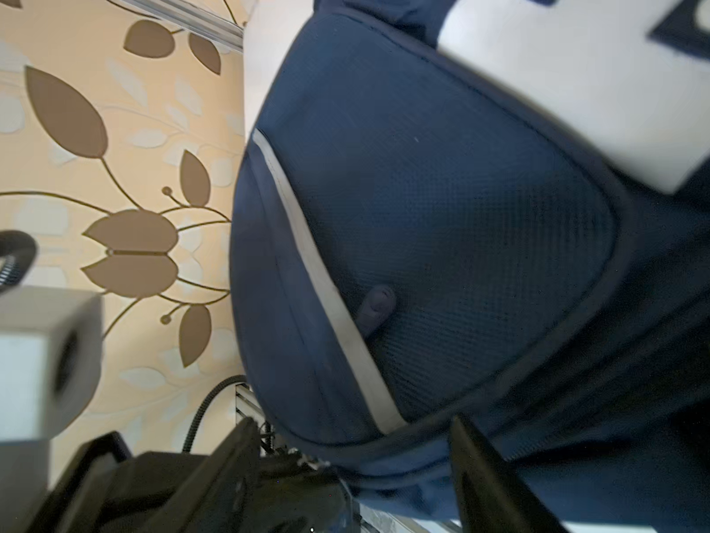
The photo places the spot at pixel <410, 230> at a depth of 14 cm.
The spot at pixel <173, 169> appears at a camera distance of 58 cm.
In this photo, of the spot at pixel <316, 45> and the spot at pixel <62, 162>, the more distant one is the spot at pixel <62, 162>.
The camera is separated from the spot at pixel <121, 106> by 53 cm.
